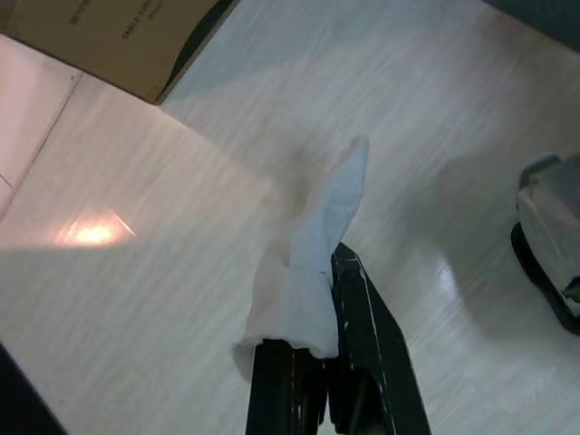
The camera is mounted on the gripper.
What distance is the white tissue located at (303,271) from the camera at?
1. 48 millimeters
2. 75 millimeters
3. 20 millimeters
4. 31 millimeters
2. 75 millimeters
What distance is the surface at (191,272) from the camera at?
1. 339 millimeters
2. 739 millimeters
2. 739 millimeters
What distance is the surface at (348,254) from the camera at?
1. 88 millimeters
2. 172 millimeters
1. 88 millimeters
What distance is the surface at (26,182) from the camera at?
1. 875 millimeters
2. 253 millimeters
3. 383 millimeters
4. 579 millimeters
1. 875 millimeters
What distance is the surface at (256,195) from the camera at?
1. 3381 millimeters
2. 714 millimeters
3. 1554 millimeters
2. 714 millimeters
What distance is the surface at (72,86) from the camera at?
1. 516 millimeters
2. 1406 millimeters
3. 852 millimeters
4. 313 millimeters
3. 852 millimeters
